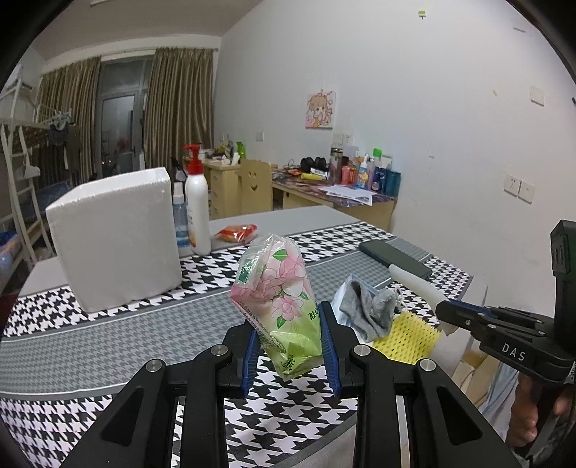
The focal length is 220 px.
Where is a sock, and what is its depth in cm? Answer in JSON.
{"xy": [371, 310], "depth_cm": 23.1}
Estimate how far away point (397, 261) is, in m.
0.410
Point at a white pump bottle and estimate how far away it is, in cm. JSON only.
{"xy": [197, 212], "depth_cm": 35.8}
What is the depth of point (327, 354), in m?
0.087
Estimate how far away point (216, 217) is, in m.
2.121
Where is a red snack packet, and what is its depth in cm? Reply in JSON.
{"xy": [238, 232], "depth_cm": 44.9}
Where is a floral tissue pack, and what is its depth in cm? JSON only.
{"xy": [279, 302], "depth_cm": 10.2}
